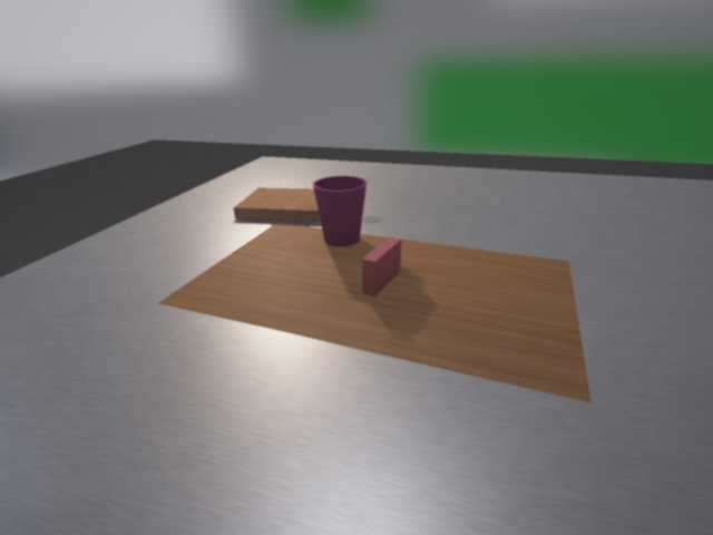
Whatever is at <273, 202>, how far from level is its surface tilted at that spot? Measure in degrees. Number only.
0
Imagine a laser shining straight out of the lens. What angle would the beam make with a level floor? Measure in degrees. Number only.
28
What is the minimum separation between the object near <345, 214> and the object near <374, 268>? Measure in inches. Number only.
3.2
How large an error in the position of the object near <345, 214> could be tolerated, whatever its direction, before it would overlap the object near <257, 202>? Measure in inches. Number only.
2.1
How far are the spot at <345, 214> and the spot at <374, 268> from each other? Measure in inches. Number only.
5.3
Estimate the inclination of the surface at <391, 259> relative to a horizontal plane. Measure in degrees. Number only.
90
